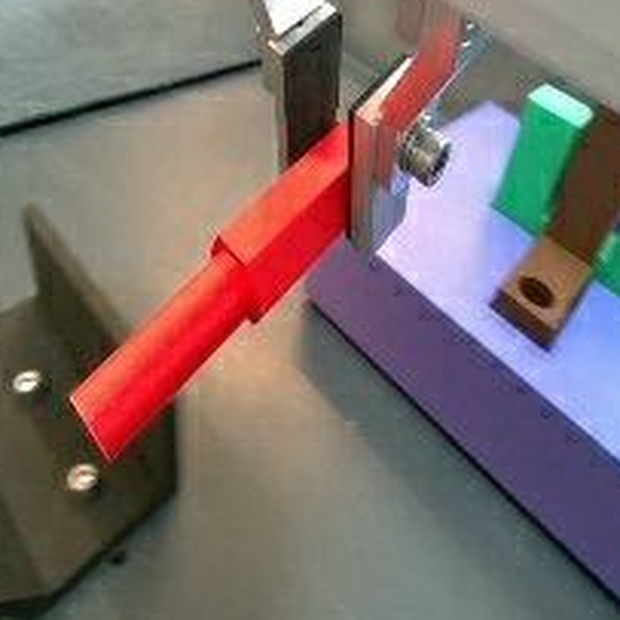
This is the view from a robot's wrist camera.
### Tell me whether the board at (511, 426) is closer to the camera than the point at (255, 83). Answer yes or no.
yes

### Tell me whether the point at (343, 511) is closer to the camera than the point at (288, 145). Answer yes or no.
no

### Tell me whether the point at (221, 50) is closer to the camera than the fixture at (22, 456). Answer yes or no.
no

### Estimate the distance between the camera and the point at (157, 529). Use centimeters. Just the number.
20.2

### Distance of the fixture at (22, 456) relative to the point at (138, 441), in centimeters? Just the number.
4.8

### How far back from the lens is the point at (493, 572), in centimeters? Just the number.
21.7

